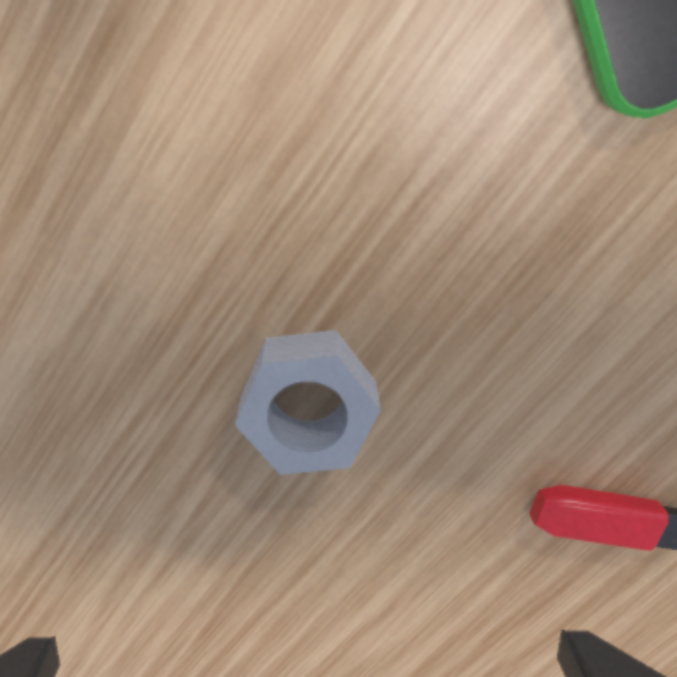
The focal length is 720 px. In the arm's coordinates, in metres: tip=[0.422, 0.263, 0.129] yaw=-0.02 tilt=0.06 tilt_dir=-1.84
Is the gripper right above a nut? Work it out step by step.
Nut: pixel (315, 435)
Going straight down, the gripper lands at: (311, 481)
Gap right in the picture: about 0.002 m
Gap up in the picture: about 0.021 m
Picture right, in the arm's axes = (cos(yaw), sin(yaw)) = (cos(-0.02), sin(-0.02)) = (1.000, -0.020)
Picture up, in the arm's axes = (-sin(yaw), cos(yaw)) = (0.020, 1.000)
Move = gap right * picture right + gap up * picture up = 0.002 * (1.000, -0.020) + 0.021 * (0.020, 1.000) = (0.002, 0.021) m
New position = tip + move = (0.422, 0.263) + (0.002, 0.021) = (0.424, 0.284) m
Length of the move = sqrt(0.002^2 + 0.021^2) = 0.021 m
Lined up (within 0.02 m)? 0.021 >= 0.02, so no
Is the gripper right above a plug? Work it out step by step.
Plug: pixel (613, 518)
Going straight down, the gripper lands at: (311, 481)
Gap right in the picture: about 0.086 m
Gap up in the picture: about -0.005 m
Picture right, in the arm's axes = (cos(yaw), sin(yaw)) = (cos(-0.02), sin(-0.02)) = (1.000, -0.020)
Picture up, in the arm's axes = (-sin(yaw), cos(yaw)) = (0.020, 1.000)
Move = gap right * picture right + gap up * picture up = 0.086 * (1.000, -0.020) + (-0.005) * (0.020, 1.000) = (0.086, -0.007) m
New position = tip + move = (0.422, 0.263) + (0.086, -0.007) = (0.508, 0.256) m
Length of the move = sqrt(0.086^2 + (-0.007)^2) = 0.086 m
Lined up (within 0.02 m)? 0.086 >= 0.02, so no
